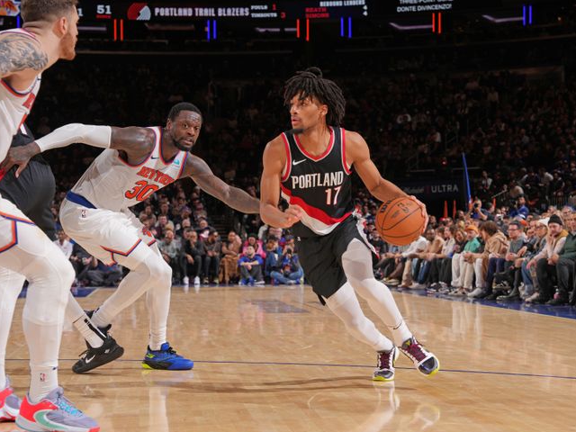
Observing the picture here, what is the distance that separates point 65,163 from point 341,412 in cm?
2256

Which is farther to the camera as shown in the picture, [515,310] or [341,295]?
[515,310]

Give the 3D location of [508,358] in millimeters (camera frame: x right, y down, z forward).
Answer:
(1555, 1008, 5284)

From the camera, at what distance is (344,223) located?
15.6 ft

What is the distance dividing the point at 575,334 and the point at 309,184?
139 inches

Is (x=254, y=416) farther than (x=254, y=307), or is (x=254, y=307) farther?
(x=254, y=307)

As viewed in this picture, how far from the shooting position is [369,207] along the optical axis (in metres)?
20.7

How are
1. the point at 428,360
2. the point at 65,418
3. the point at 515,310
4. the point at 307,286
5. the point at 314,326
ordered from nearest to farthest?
the point at 65,418 → the point at 428,360 → the point at 314,326 → the point at 515,310 → the point at 307,286

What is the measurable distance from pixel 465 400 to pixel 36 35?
264cm

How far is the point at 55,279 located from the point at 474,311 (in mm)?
7103

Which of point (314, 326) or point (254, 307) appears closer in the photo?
point (314, 326)

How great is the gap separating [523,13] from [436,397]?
24440 millimetres

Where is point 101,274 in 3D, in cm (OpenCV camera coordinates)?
(-406, 126, 1650)

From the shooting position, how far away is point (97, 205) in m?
5.11

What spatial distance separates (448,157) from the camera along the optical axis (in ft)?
77.4

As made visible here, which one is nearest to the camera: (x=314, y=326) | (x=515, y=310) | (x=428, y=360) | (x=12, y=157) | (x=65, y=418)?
(x=65, y=418)

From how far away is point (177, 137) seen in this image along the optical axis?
4.93 m

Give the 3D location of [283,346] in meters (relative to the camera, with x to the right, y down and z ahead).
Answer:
(-0.04, 1.05, 6.10)

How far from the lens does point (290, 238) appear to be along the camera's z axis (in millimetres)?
18495

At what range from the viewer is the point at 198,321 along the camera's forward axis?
8195 millimetres

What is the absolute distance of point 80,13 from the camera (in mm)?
24928

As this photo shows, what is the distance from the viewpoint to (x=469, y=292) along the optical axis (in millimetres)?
12984

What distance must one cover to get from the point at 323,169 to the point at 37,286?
80.0 inches
